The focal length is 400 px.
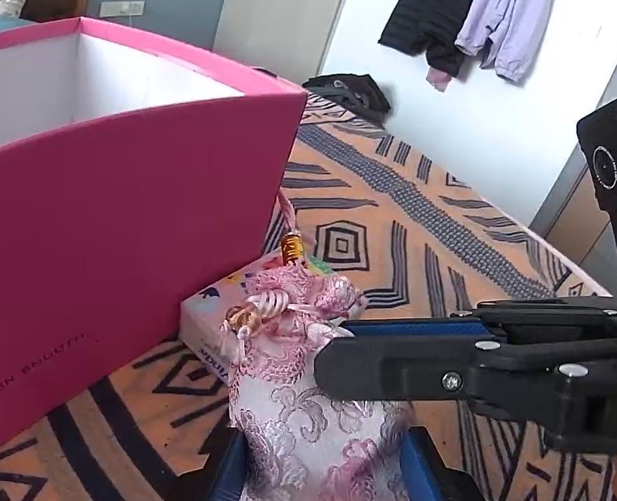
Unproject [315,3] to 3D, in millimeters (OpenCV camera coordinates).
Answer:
(17, -1220, 1702)

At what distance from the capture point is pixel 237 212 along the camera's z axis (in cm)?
16.1

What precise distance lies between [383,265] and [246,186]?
0.13 m

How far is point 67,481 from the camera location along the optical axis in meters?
0.11

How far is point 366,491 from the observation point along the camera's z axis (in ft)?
0.32

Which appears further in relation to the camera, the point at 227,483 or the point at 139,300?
the point at 139,300

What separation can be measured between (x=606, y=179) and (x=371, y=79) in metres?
1.56

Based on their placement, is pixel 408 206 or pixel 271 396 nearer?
pixel 271 396

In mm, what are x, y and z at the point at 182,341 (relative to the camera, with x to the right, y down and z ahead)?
(-56, 38, 169)

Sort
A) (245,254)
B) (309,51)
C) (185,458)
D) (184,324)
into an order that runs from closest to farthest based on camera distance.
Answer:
(185,458) < (184,324) < (245,254) < (309,51)

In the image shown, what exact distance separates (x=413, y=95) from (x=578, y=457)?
1.59 metres

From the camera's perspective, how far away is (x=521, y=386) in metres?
0.08

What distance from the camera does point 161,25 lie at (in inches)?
76.61

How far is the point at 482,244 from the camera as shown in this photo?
0.34 m

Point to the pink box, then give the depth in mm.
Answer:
(16, 278), 90 mm

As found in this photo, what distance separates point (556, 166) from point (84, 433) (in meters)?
1.50

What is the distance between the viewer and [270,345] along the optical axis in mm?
120

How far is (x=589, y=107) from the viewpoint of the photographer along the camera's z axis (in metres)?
1.06
